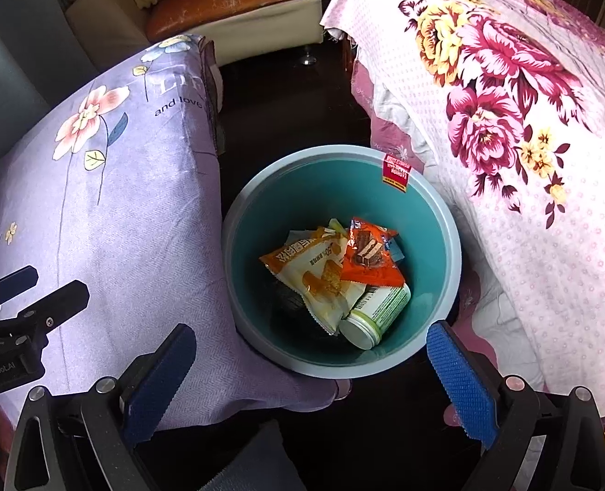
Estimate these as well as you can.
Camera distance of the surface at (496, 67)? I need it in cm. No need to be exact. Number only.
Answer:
21
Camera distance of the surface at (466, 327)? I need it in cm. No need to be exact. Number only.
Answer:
38
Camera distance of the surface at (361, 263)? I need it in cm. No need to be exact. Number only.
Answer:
32
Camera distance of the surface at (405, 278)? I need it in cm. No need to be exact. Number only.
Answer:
38
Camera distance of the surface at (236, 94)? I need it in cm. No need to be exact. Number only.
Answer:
102
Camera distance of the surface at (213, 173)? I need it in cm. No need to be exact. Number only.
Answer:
27
